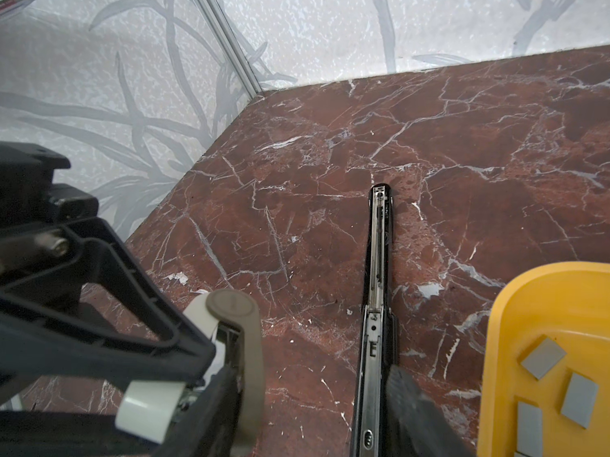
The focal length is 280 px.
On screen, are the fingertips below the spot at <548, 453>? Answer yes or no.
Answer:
no
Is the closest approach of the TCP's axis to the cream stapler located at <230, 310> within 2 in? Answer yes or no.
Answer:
yes
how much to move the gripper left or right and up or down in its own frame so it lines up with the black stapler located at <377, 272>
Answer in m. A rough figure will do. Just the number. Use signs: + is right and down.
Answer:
0.07, 0.07
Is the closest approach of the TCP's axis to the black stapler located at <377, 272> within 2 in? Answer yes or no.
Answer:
no
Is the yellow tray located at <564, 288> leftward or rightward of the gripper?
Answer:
right
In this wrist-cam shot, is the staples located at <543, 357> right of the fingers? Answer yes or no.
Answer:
yes
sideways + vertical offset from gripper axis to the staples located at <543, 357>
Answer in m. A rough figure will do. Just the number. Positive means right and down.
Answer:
0.16, 0.08
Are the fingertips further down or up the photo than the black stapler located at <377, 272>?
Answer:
down
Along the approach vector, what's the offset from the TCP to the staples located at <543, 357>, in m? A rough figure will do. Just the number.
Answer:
0.07
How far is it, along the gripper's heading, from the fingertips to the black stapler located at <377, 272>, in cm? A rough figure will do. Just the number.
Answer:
15
